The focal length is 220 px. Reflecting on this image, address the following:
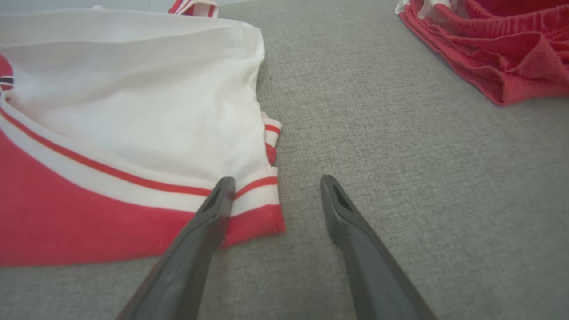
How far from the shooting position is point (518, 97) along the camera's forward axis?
115 millimetres

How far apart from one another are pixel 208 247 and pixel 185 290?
0.018m

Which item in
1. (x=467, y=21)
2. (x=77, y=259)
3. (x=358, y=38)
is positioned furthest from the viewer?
(x=358, y=38)

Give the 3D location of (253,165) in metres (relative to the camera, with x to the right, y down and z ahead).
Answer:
(-0.015, -0.006, 0.106)

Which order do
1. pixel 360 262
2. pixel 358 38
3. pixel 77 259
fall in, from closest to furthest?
pixel 360 262
pixel 77 259
pixel 358 38

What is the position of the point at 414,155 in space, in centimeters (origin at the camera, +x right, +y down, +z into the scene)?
(6.5, -1.1, 10.7)

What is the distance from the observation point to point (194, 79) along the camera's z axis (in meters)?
0.144

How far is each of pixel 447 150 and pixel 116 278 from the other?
0.163 metres

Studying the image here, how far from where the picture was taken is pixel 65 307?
3.22 inches

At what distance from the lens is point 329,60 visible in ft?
0.509

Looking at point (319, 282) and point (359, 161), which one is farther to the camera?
point (359, 161)

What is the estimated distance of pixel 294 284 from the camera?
0.083m

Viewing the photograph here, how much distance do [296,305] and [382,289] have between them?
0.114 ft

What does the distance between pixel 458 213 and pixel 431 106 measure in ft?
0.216

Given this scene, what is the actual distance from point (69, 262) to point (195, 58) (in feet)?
0.454

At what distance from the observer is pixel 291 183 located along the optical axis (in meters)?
0.103

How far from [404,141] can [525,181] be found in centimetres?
5.7

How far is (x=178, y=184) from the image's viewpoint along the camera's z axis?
0.105 metres

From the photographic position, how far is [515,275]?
78 mm

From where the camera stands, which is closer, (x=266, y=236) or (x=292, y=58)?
(x=266, y=236)

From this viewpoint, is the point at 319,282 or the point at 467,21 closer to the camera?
the point at 319,282

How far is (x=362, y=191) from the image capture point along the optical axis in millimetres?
99

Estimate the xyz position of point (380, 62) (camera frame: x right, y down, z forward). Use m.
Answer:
(0.068, -0.081, 0.151)
